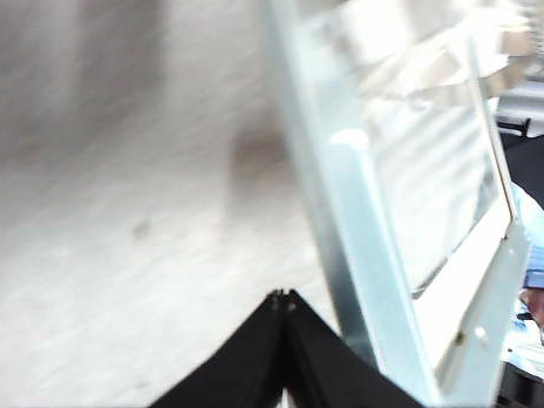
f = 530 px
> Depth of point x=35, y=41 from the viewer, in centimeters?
About 13.6 centimeters.
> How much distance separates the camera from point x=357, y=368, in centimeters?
About 9.1 centimeters.
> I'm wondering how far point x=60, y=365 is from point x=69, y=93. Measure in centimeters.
About 8.2 centimeters.
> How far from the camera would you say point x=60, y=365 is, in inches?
About 6.5 inches.
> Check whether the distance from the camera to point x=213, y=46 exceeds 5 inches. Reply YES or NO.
YES.
